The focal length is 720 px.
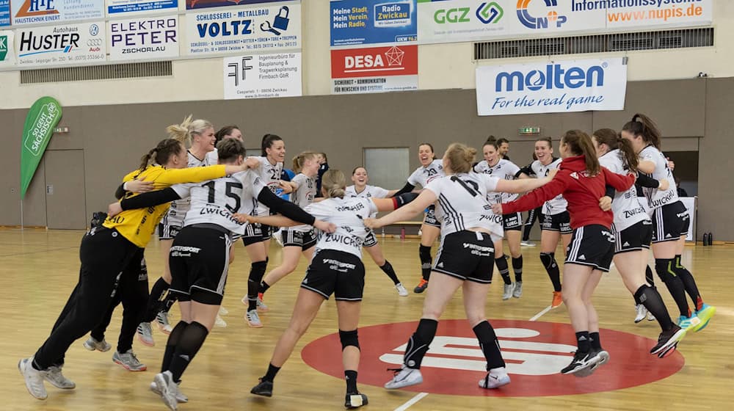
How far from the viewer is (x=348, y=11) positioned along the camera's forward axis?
16.6 meters

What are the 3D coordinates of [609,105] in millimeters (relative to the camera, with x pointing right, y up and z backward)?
(5002, 2066, -14836)

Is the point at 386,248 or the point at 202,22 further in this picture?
the point at 202,22

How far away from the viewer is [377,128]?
54.6 feet

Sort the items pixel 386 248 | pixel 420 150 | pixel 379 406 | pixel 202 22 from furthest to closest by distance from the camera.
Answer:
pixel 202 22
pixel 386 248
pixel 420 150
pixel 379 406

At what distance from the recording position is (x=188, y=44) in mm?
17938

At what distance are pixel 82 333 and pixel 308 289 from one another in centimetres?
149

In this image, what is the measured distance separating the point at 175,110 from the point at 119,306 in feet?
36.0

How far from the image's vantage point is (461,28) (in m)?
15.8

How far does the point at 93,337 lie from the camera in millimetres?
5434

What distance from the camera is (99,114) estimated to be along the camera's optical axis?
18.9 m

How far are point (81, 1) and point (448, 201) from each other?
17267mm

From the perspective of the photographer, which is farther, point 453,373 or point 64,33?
point 64,33

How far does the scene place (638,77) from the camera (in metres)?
14.8

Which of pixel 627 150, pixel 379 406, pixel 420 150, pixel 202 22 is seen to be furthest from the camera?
pixel 202 22

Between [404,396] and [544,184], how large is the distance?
5.58 ft

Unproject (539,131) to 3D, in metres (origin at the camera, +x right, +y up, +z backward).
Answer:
(3.68, 1.58, -15.38)

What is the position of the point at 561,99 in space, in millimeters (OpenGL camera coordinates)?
(4107, 2235, -15164)

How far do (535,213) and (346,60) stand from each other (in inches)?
221

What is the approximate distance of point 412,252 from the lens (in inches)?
533

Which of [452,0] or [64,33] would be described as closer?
[452,0]

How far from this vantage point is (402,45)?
53.3 feet

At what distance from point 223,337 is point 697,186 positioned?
11951mm
